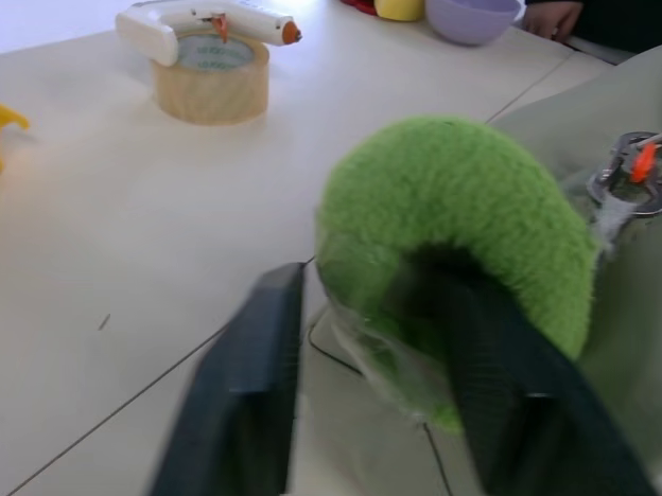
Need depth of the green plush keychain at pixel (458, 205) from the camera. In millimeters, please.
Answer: 84
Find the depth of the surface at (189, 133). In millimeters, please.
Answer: 374
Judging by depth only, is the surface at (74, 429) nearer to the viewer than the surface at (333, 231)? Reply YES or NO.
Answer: NO
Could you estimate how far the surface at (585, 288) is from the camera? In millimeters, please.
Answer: 85
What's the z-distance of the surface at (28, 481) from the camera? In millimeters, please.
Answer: 182
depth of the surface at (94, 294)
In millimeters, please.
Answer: 248
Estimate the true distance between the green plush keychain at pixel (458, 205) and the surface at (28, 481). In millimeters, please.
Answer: 217
